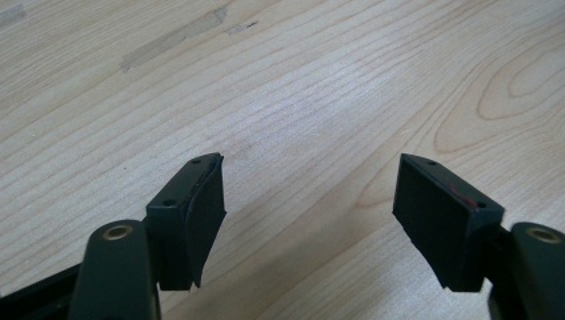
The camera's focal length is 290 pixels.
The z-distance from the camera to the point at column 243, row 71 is 14.3 cm.
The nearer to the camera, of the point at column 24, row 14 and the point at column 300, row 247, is the point at column 300, row 247.
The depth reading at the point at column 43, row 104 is 13.6 cm.
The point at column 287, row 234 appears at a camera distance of 11.9 cm.
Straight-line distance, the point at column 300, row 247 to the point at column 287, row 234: 0.8 cm.
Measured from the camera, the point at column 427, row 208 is 8.0 cm away.
